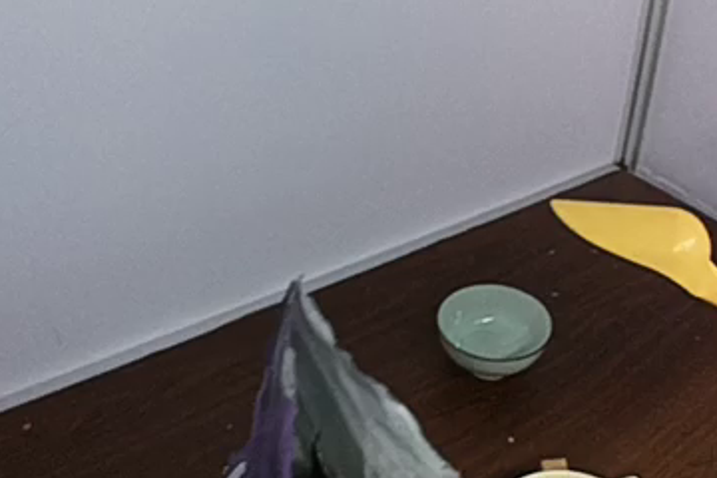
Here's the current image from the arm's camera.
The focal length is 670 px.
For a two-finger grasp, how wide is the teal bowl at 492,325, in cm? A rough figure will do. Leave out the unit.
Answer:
11
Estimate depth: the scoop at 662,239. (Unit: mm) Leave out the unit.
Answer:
409
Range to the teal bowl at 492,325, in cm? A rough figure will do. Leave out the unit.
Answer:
67
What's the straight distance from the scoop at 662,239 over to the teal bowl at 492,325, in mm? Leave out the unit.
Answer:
293
